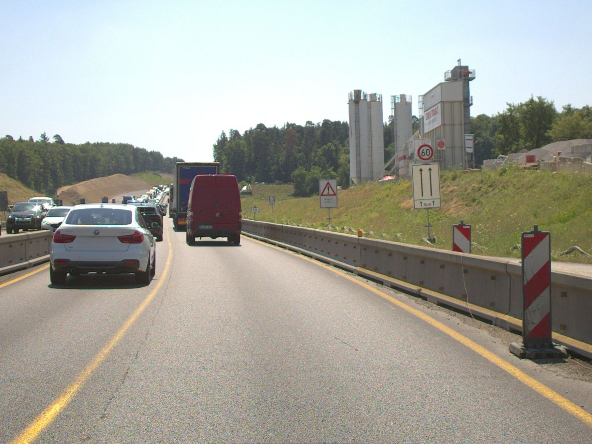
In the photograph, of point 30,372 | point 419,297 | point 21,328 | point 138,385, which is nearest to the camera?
point 138,385

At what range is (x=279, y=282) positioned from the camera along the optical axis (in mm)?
24003

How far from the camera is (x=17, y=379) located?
10.9 metres

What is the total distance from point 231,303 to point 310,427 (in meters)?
10.6

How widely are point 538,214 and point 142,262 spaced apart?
37.1m

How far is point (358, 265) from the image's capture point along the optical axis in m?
28.5

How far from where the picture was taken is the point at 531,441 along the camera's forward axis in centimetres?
813

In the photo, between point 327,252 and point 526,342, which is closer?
point 526,342

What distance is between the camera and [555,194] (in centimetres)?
5874

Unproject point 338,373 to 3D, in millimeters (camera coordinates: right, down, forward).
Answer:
(376, 1337, 11293)

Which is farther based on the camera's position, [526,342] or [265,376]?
[526,342]

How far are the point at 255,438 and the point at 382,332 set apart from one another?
683cm

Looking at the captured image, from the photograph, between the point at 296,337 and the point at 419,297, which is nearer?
the point at 296,337

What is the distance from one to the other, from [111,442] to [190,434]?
2.08 ft

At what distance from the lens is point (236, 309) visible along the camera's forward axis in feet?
59.9

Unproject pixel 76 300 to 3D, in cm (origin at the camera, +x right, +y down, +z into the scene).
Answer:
(-338, 120, 1947)

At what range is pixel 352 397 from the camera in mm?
9874

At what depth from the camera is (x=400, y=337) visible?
47.2 feet

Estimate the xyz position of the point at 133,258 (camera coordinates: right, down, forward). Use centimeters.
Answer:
(-282, 63, 2200)

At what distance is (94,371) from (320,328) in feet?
14.9

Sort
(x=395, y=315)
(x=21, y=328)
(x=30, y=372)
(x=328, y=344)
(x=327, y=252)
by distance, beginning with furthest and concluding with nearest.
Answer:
(x=327, y=252) > (x=395, y=315) > (x=21, y=328) > (x=328, y=344) > (x=30, y=372)

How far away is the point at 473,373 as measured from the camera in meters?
11.4

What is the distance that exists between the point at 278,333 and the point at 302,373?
3.58 meters
